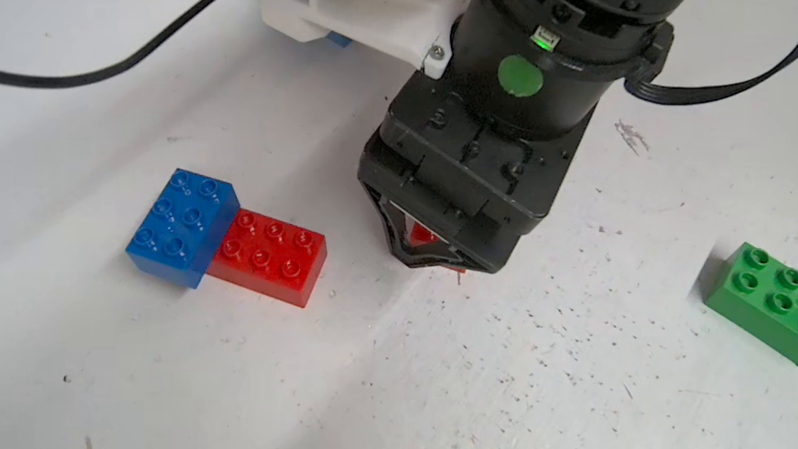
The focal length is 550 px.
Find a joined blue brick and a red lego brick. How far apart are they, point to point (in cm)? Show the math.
Joined blue brick: at (175, 244), depth: about 25.8 cm
Red lego brick: at (273, 254), depth: about 27.5 cm
Offset in the image plane: about 4.3 cm
Depth offset = 27.5 - 25.8 = 1.7 cm
Total distance = sqrt(offset in the image plane^2 + depth offset^2) = sqrt(4.3^2 + 1.7^2) = 4.6 cm
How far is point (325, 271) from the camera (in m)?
0.292
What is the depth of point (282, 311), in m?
0.279
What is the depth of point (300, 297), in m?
0.271
